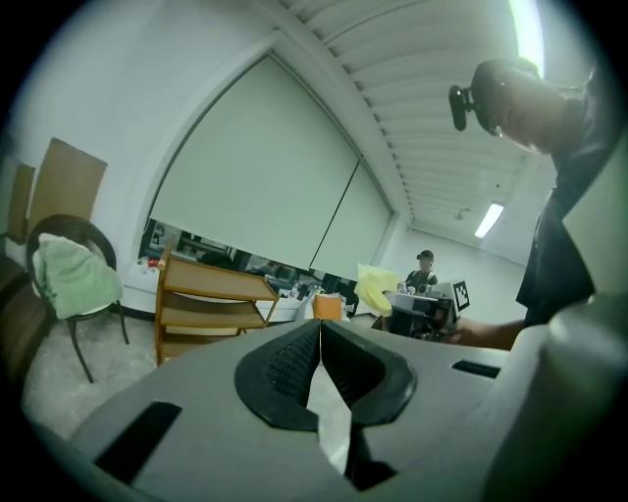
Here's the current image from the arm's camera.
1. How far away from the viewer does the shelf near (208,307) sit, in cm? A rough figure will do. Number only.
78
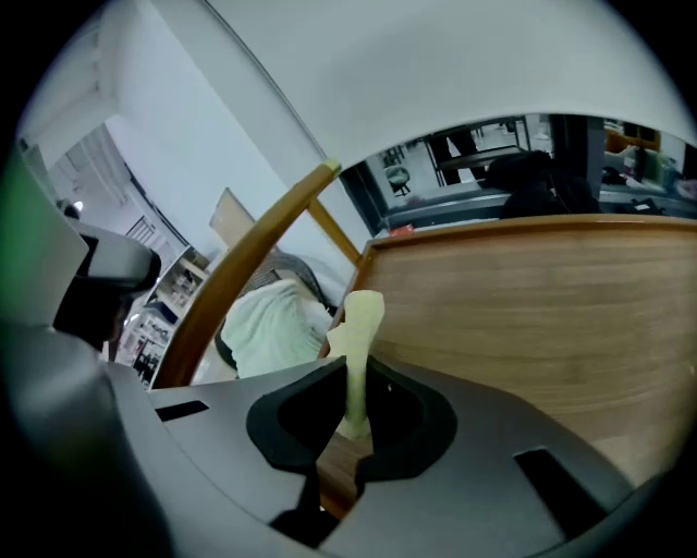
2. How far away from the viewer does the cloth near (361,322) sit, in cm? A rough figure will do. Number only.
11
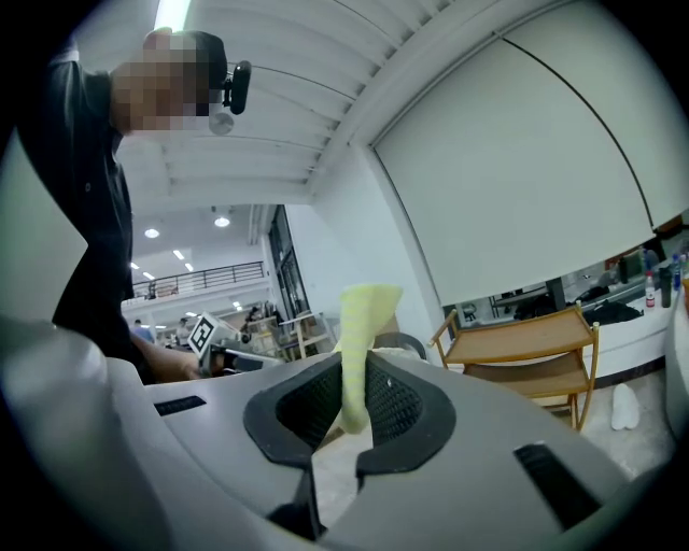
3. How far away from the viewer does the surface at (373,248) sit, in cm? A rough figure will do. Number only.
156
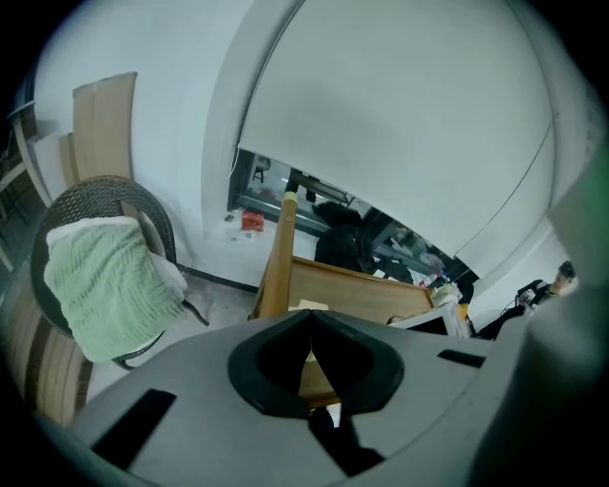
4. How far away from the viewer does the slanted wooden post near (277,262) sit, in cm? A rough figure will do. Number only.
17
